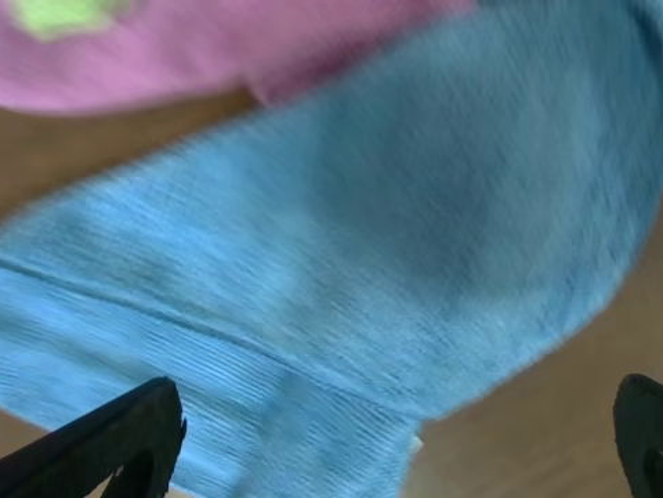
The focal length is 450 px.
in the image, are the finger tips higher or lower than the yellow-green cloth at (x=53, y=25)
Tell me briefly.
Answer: In the image, the finger tips appear lower than the yellow-green cloth at (x=53, y=25).
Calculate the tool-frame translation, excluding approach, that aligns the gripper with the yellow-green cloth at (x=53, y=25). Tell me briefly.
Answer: Move 4.2 in to the left and 3.0 in up.
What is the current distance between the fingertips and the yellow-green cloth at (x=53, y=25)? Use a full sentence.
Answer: The straight-line distance between the gripper tips and the yellow-green cloth at (x=53, y=25) is 6.2 in.
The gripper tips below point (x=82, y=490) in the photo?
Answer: No.
